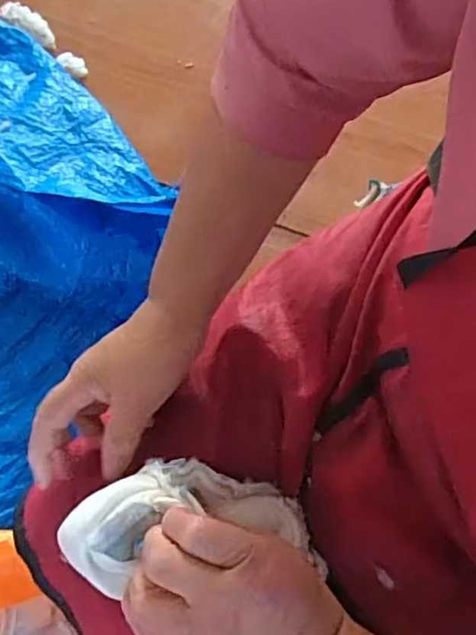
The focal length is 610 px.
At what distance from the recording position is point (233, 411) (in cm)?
42.7

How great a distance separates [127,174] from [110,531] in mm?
645

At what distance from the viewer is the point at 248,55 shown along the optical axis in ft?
1.14

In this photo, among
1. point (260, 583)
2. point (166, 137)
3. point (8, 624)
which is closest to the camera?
point (260, 583)

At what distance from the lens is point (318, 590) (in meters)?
0.37

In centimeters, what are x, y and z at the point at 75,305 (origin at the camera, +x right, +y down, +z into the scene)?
(-23.4, -1.8, 85.2)

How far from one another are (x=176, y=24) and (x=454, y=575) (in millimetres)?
942

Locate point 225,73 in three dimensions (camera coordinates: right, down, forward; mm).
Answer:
(-9, -149, 368)

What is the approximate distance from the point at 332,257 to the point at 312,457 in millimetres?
147

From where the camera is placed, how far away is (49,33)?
100.1 centimetres

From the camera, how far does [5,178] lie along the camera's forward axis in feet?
2.68

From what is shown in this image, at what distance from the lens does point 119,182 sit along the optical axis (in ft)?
2.90

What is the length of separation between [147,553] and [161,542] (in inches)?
0.46

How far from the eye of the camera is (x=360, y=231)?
1.508 feet

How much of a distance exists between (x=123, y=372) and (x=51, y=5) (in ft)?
2.91

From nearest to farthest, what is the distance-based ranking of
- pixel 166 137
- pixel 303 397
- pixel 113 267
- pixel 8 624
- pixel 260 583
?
pixel 260 583
pixel 303 397
pixel 8 624
pixel 113 267
pixel 166 137

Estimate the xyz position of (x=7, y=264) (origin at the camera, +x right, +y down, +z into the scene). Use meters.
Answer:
(-0.329, -0.075, 0.839)

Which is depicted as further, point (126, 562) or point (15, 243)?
point (15, 243)

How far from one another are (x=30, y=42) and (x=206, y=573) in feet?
3.10

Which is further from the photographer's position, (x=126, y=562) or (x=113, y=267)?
(x=113, y=267)

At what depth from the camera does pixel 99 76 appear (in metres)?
0.99

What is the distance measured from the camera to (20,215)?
32.75 inches
